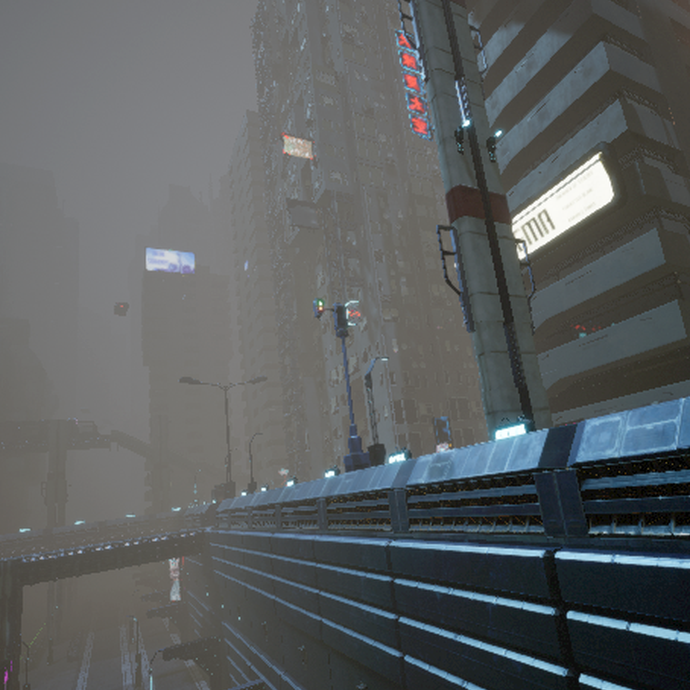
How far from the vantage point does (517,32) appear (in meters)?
25.2

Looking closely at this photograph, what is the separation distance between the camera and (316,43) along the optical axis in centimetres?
5846

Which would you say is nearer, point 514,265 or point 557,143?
point 514,265

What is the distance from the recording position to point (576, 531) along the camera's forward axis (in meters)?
7.89

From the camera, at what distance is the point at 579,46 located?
22.5 meters

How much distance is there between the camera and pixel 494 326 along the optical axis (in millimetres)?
14051

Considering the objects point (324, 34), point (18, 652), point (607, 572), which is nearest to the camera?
point (607, 572)

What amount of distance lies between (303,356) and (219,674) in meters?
34.3

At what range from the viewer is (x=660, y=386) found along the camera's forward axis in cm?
1866

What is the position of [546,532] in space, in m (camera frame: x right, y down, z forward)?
(3.75, 3.50, 8.51)

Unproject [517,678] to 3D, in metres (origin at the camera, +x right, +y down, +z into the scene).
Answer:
(3.22, 6.24, 8.49)

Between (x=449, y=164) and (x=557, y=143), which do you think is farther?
(x=557, y=143)

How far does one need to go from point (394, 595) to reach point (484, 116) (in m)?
15.7

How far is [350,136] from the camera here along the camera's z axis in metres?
50.8

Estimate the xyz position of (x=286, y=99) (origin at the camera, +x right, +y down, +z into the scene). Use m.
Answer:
(-7.73, -34.11, 71.06)

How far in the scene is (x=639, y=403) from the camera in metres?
18.1

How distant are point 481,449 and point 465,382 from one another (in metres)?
36.3

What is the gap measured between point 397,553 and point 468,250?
9002mm

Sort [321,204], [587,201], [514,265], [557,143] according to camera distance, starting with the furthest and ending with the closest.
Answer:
[321,204] > [557,143] > [587,201] > [514,265]

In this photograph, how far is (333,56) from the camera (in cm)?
5531

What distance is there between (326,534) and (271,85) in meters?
67.4

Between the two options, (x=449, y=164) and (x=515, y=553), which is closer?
(x=515, y=553)

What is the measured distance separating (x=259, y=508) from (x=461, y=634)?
62.1ft
